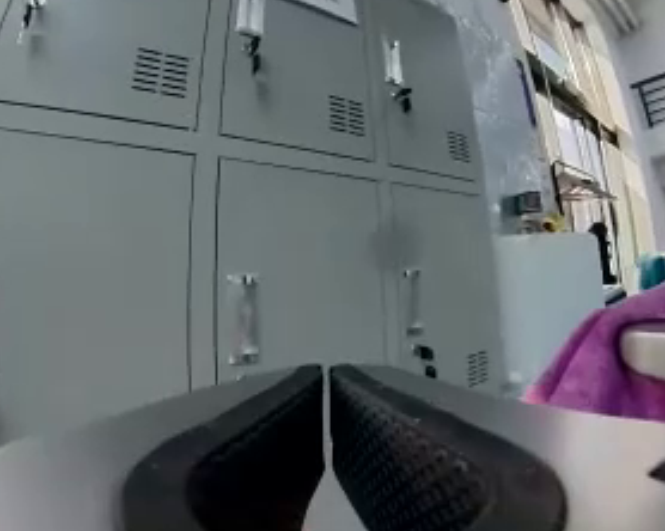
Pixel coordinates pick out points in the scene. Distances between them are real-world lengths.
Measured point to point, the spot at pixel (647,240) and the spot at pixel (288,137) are 624.3 cm apart.
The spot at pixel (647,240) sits 450.0 cm from the camera.
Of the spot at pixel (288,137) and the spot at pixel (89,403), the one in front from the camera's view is the spot at pixel (89,403).
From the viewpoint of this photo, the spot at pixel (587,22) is 454.3 cm away.
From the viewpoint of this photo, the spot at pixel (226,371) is 42.1 cm away.
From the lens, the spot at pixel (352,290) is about 52.9 cm away.
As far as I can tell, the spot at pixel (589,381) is 16.7 cm from the camera.
